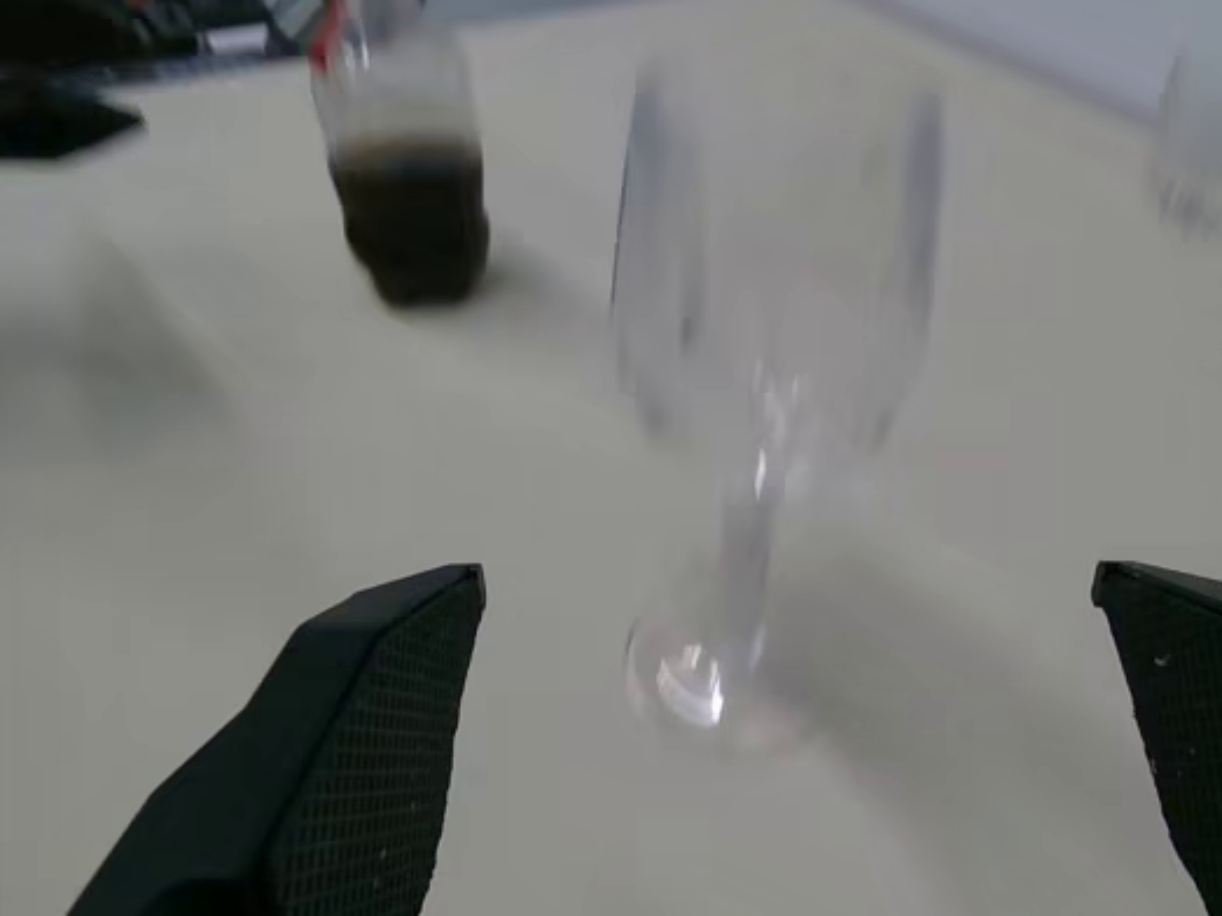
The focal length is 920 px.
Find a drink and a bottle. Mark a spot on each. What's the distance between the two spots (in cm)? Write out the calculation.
Drink: at (396, 241), depth ≈ 40.0 cm
Bottle: at (391, 82), depth ≈ 36.9 cm
Gap in the image plane ≈ 5.7 cm
Depth gap = 40.0 − 36.9 = 3.1 cm
Total distance = √(gap in the image plane² + depth gap²) = √(5.7² + 3.1²) = 6.5 cm
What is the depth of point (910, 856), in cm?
24.0
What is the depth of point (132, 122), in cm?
31.9
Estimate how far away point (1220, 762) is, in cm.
8.0
